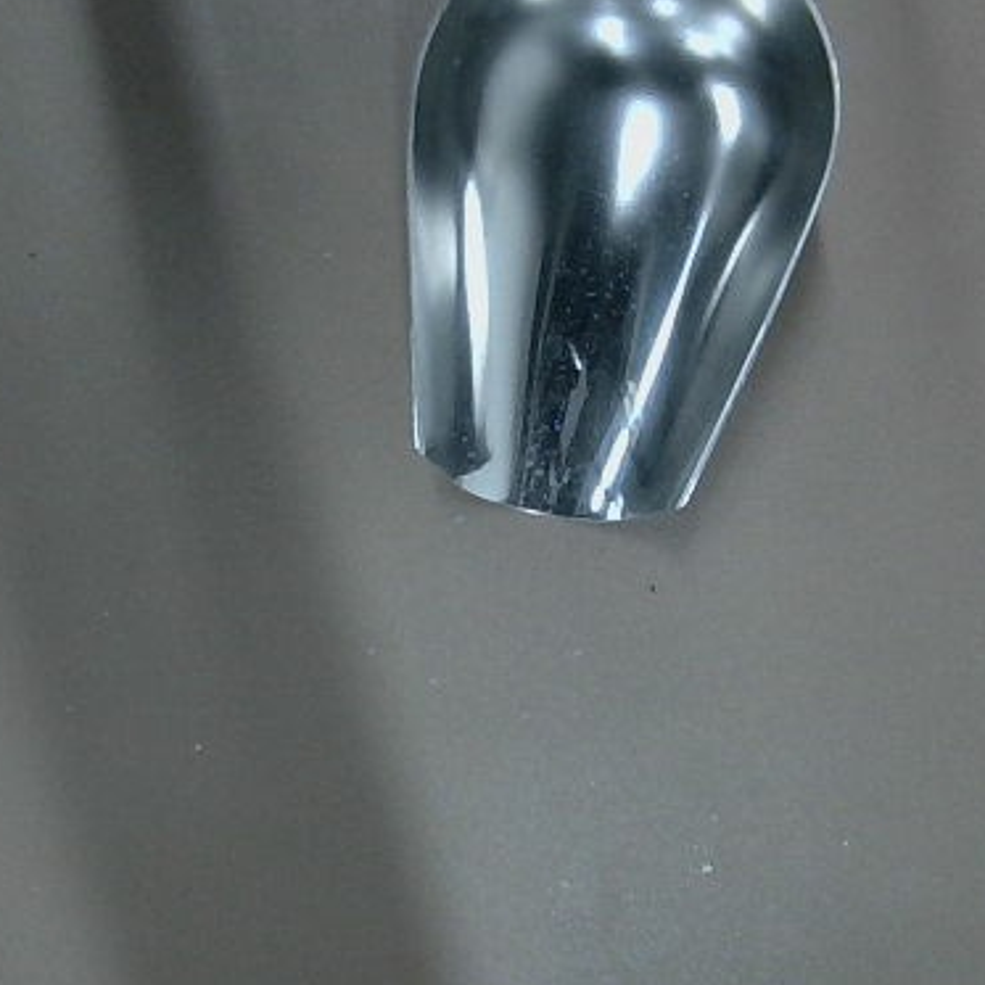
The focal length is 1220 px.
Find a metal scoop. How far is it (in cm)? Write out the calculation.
Location: (613, 223)
Opposite edges: (410, 187), (825, 187)
Apparent size = 825 - 410 = 415 px
True size ~ 10.0 cm
Distance = focal length * true size / apparent size = 1220 * 10.0 / 415 = 29.4 cm
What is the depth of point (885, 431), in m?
0.322
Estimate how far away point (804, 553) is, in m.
0.325
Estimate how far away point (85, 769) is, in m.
0.332
